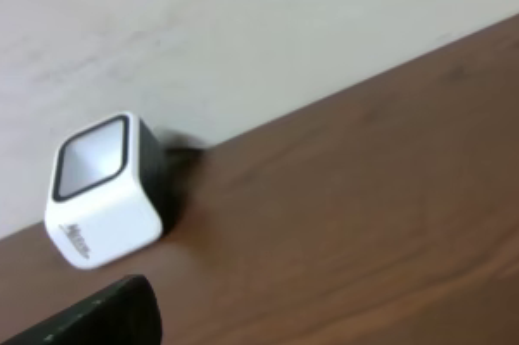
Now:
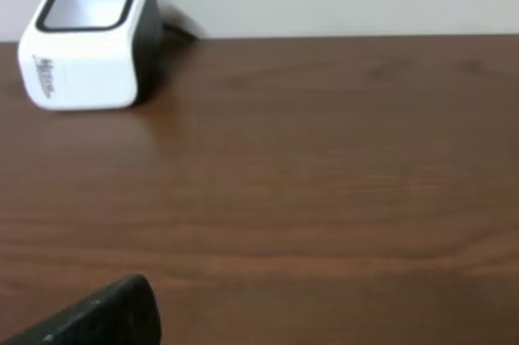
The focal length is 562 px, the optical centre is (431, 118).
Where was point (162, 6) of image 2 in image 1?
[159, 134]
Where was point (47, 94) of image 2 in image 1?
[85, 255]
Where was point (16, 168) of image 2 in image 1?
hidden
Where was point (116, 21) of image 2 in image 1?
[120, 166]
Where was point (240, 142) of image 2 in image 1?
[265, 231]
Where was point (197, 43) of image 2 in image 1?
[204, 155]
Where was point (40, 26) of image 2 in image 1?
[57, 198]
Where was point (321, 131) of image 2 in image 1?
[335, 192]
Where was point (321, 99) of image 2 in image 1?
[327, 161]
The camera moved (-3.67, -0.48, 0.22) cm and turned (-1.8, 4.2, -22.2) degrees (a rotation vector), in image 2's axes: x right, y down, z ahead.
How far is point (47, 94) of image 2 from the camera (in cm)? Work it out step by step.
In image 1: (85, 255)
Lens distortion: small
With the camera's turn undone = (85, 255) rotated by (1.8, -4.2, 22.2) degrees = (3, 88)
Disparity in x = 3 - 47 = -44 px
Pixels from centre = 3 - 431 = -428 px
Depth = (focal length · move right - pixels from centre · move ahead) / disparity = (562 · (-3.67) - (-428) · 0.22) / (-44) = (-2062.54 - (-94.16)) / (-44) = -1968.38 / (-44) = 44.7 cm
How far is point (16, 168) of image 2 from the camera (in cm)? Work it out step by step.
In image 1: hidden, so can't triangulate
Depth by eye ≈ 39.6 cm
